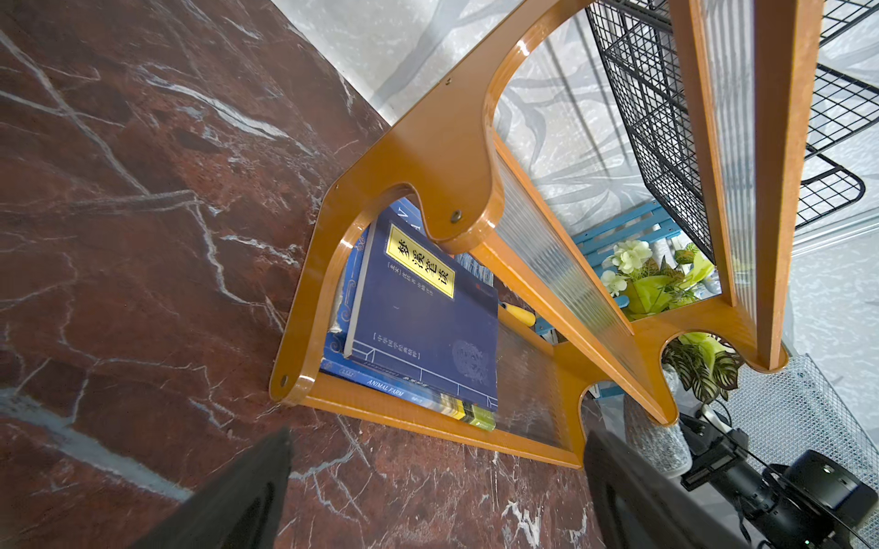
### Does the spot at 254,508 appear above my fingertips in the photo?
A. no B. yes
A

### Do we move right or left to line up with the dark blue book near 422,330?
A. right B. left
B

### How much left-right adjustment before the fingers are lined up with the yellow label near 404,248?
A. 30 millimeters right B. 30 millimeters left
B

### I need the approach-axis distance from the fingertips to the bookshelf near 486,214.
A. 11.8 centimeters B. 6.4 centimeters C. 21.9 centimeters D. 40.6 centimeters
B

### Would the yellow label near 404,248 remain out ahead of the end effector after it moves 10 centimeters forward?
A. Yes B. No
A

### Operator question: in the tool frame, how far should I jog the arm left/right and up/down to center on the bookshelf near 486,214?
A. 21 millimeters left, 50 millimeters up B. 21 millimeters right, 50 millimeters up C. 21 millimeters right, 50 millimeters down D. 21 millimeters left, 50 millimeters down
B

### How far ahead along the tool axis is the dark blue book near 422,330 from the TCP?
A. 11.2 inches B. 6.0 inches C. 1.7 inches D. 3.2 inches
B

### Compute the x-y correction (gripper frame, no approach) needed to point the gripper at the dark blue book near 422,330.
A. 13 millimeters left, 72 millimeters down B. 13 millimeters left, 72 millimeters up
A

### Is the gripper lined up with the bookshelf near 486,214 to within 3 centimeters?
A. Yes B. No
B

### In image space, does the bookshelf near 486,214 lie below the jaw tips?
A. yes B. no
B

